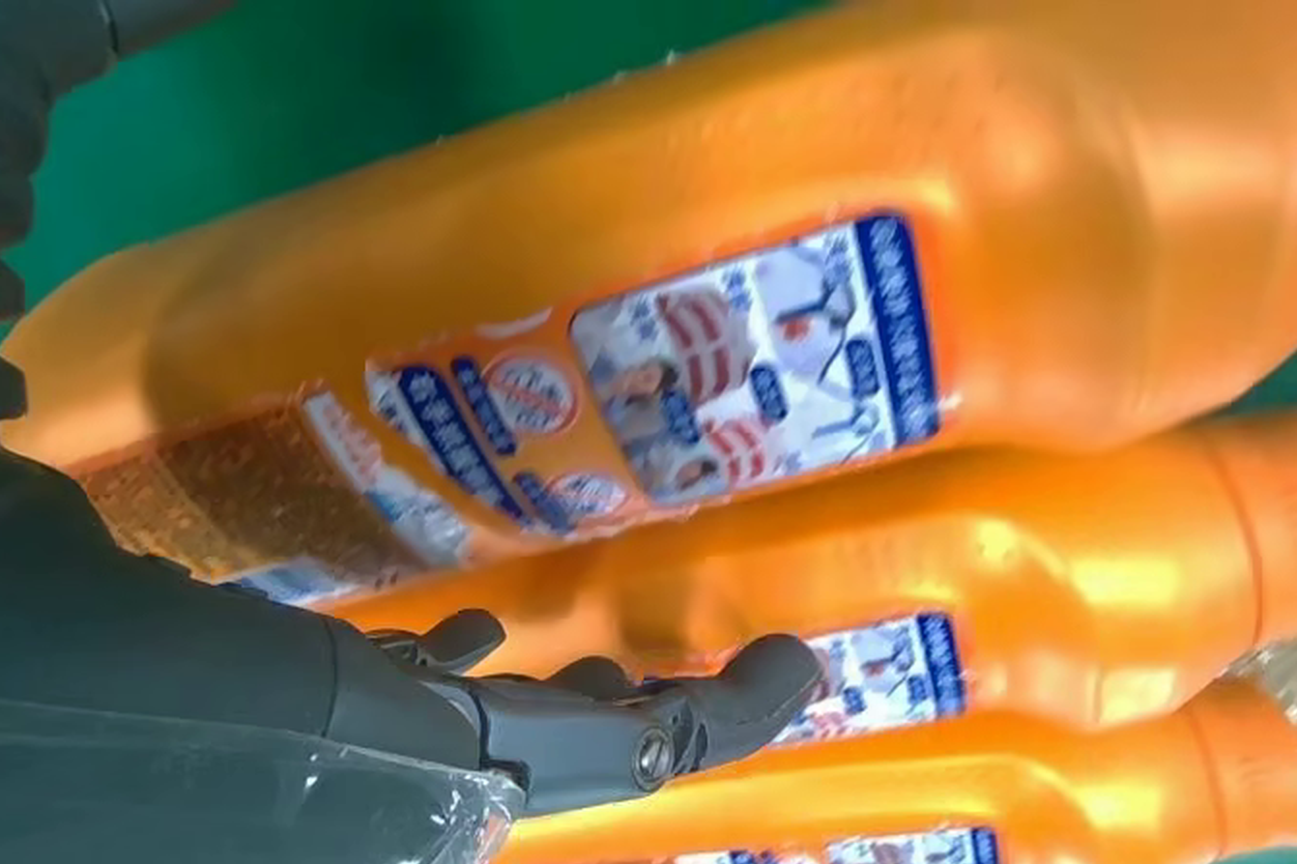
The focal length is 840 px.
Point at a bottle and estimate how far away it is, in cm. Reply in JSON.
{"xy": [953, 223], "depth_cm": 11.7}
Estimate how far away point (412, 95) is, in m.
0.164
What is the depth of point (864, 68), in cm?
11.4
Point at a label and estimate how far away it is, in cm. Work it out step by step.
Pixel: (611, 410)
Edges: (435, 462), (927, 321)
Size in pixels = √((927 − 435)² + (462 − 321)²) = 512 px
True size ≈ 8.3 cm
Depth = focal length × true size / size in pixels = 840 × 8.3 / 512 = 13.6 cm
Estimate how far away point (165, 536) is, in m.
0.163
